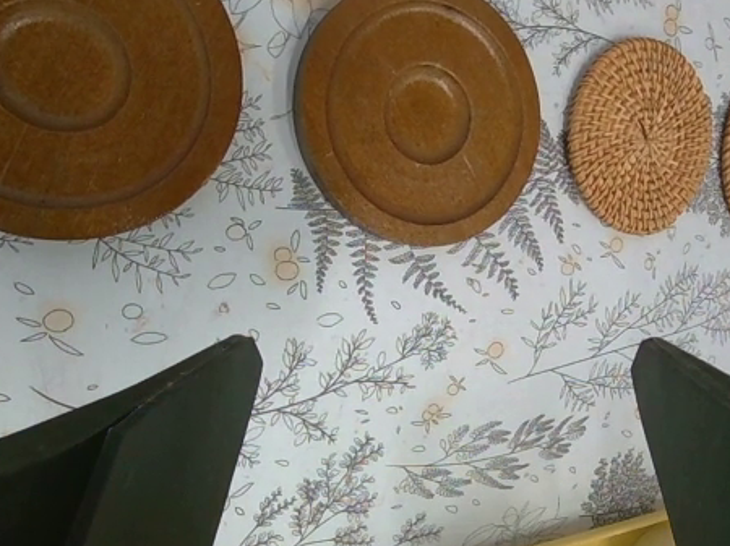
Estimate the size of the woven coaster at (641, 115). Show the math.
True span ≈ 9.8 cm
Opposite edges: (640, 39), (640, 234)
Span in the image = 234 − 39 = 195 px
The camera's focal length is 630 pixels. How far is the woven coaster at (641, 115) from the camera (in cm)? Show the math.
Depth = focal length × true span ÷ span in the image = 630 × 9.8 ÷ 195 = 31.7 cm
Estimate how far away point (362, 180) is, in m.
0.25
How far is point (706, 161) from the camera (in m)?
0.35
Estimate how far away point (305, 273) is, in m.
0.25
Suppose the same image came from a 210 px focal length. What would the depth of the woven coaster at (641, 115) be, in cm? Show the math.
Depth = focal length × true span ÷ span in the image = 210 × 9.8 ÷ 195 = 10.6 cm
